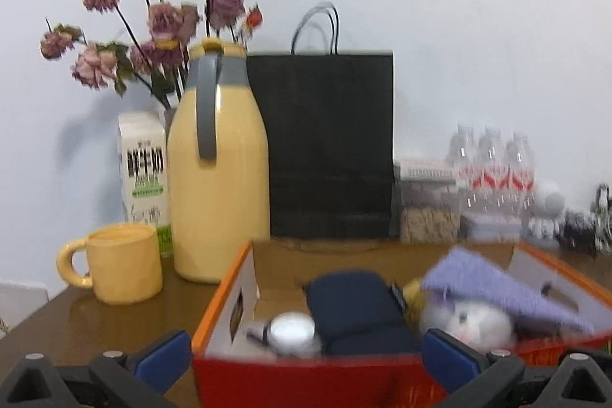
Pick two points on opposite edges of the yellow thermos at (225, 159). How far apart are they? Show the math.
Physical span ~ 13.4 cm
Edges: (166, 161), (268, 158)
Span in pixels = sqrt((268 - 166)**2 + (161 - 158)**2) = 102 px
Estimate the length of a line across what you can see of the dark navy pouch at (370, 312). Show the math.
Physical span ~ 7.1 cm
Edges: (311, 316), (403, 310)
Span in pixels = sqrt((403 - 311)**2 + (316 - 310)**2) = 92 px
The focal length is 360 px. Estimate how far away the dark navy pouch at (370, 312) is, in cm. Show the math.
Distance = focal length * physical span / span in pixels = 360 * 7.1 / 92 = 27.8 cm
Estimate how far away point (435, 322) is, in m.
0.256
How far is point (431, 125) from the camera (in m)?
0.641
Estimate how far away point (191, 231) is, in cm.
44.1
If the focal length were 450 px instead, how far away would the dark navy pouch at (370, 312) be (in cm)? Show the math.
Distance = focal length * physical span / span in pixels = 450 * 7.1 / 92 = 34.7 cm
